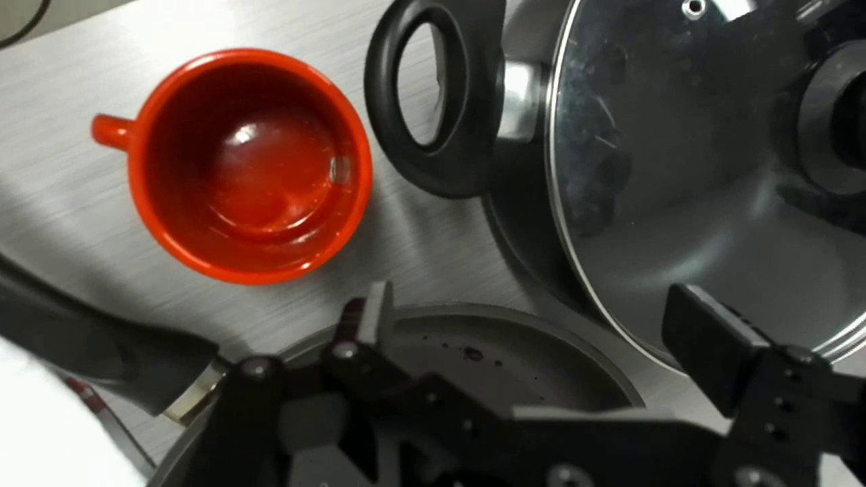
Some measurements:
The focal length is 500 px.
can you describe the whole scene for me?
a cup, a lidded dark pot and a pan with a black handle sit on a light grey surface with a faint streaky grain. black gripper parts reach in from the bottom and right, partly covering the pan and the pot. there's also something bright white at the lower left edge.
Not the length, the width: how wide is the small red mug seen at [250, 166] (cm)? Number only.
9.1
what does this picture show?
it's a view from above of some cookware and a cup on a light grey surface, with a black gripper in front.
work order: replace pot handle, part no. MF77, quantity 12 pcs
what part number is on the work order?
the part number is MF77.
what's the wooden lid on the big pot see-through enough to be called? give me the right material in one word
glass
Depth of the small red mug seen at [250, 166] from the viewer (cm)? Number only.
26.6
